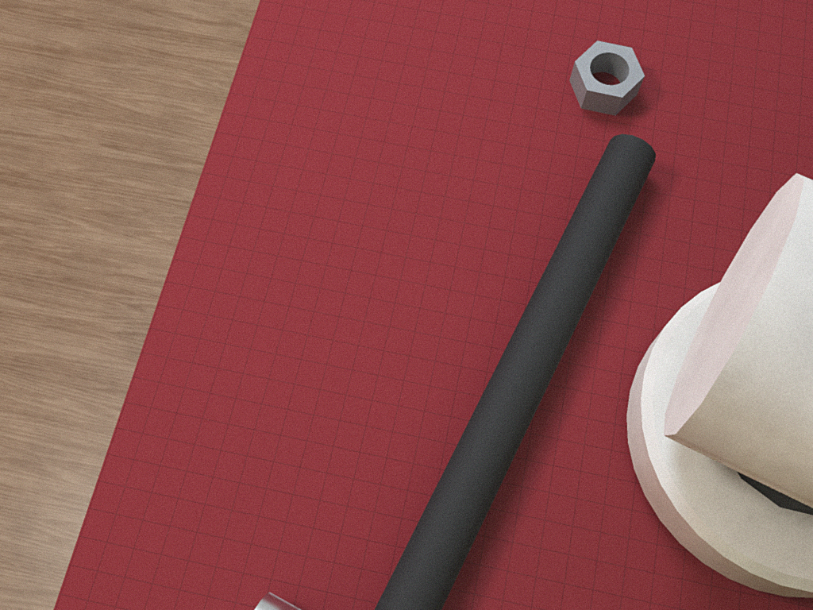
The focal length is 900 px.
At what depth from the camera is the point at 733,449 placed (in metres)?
0.31

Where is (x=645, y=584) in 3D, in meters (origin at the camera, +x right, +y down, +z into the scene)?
(0.105, 0.122, 0.394)

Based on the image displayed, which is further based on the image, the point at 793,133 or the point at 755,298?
the point at 793,133

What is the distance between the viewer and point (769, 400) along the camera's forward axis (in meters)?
0.29

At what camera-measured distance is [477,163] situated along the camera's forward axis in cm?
47.1

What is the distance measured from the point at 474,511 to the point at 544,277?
11.5 centimetres

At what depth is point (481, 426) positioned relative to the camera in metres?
0.40

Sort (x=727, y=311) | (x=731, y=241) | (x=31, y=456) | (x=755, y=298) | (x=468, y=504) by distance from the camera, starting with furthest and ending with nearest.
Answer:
(x=31, y=456)
(x=731, y=241)
(x=468, y=504)
(x=727, y=311)
(x=755, y=298)

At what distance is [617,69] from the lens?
1.592 feet

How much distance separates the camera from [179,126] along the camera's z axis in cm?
130.1

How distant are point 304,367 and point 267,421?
0.03 meters

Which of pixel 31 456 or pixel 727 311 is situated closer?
pixel 727 311

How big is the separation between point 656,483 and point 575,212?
0.14 metres

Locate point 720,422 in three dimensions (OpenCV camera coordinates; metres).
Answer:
(0.105, 0.039, 0.303)

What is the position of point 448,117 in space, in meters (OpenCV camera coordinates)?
(0.022, -0.100, 0.481)

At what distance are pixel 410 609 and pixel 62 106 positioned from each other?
1.15 m

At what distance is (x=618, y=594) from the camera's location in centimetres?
39.2

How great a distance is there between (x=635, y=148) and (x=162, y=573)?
298 mm

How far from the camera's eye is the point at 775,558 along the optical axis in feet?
1.20

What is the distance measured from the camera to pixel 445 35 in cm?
50.1

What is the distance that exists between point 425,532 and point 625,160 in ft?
0.67

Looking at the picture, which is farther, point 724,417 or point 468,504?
point 468,504

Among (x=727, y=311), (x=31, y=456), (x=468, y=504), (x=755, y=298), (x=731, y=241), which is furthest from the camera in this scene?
(x=31, y=456)
